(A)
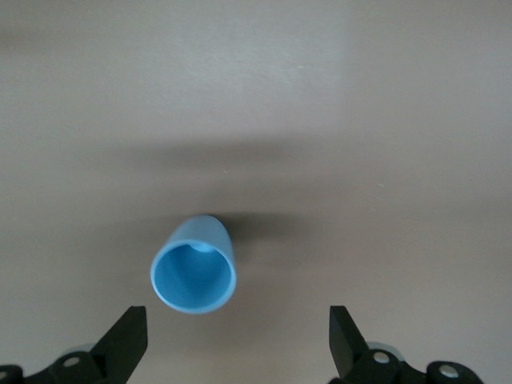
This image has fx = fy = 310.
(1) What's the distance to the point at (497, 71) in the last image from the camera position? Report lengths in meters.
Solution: 0.354 metres
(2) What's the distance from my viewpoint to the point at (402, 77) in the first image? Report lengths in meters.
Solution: 0.350 metres
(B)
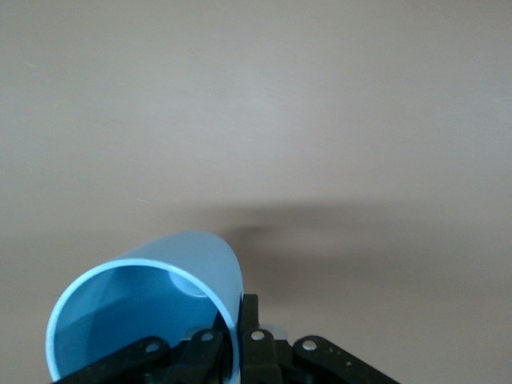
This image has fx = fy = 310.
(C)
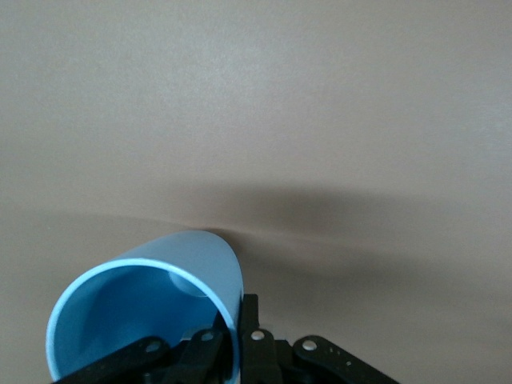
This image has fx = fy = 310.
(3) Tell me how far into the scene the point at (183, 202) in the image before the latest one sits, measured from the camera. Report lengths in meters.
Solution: 0.322 metres
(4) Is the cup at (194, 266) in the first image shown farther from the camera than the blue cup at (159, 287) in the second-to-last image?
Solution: yes
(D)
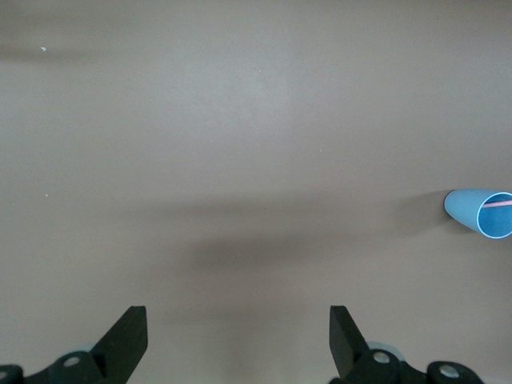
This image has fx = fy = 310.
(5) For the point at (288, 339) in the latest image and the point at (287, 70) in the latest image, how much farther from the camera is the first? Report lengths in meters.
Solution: 0.112 metres
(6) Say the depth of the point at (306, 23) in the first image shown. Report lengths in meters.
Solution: 0.326 metres
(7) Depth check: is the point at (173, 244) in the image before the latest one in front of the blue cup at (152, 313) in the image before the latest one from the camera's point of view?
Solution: yes
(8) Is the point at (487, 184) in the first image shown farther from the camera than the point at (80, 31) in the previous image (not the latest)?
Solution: yes
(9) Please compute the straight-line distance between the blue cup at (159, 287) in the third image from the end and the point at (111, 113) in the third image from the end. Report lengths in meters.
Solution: 0.197 metres
